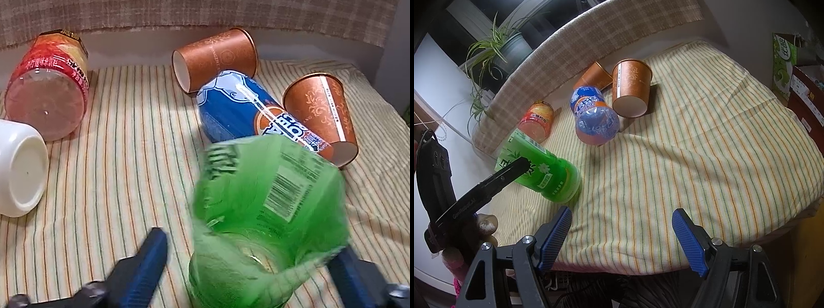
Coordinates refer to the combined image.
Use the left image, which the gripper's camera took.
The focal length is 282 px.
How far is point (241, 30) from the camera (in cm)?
31.6
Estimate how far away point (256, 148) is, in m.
0.116
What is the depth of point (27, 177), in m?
0.164
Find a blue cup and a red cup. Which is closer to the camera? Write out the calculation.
Blue cup: at (248, 111), depth: about 23.0 cm
Red cup: at (220, 59), depth: about 29.9 cm
Compare the depths: 23.0 < 29.9
Answer: blue cup
